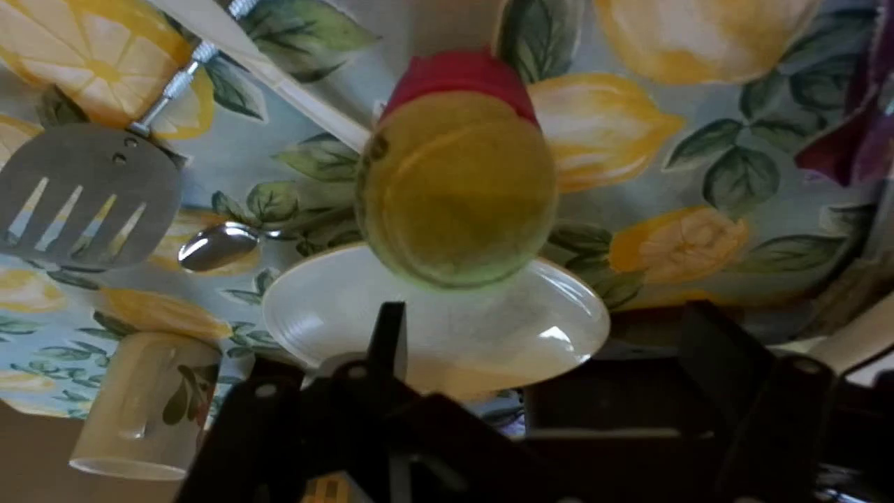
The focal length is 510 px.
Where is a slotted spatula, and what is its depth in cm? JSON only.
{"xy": [91, 199], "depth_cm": 23.5}
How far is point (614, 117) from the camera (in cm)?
20.9
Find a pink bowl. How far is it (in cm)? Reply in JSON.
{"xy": [463, 75], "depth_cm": 15.5}
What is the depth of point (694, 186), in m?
0.24
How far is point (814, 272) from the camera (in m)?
0.30
